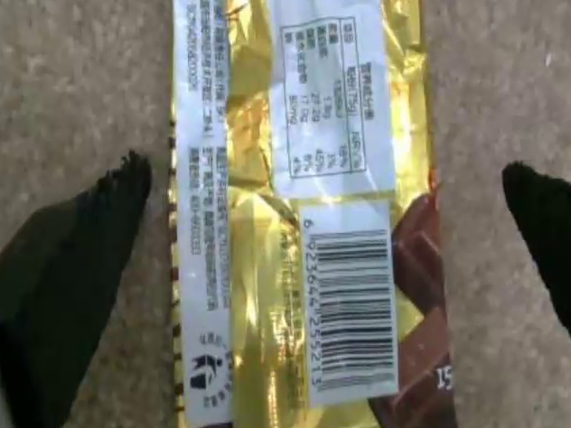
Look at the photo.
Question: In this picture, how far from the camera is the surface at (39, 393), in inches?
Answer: 3.0 in

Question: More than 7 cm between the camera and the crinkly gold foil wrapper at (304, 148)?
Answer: yes

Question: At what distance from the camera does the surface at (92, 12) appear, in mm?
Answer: 115 mm

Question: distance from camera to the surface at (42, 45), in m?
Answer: 0.112 m

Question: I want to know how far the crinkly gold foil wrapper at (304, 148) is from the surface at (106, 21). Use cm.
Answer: 5.9 cm

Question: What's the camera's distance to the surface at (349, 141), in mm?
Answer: 121 mm

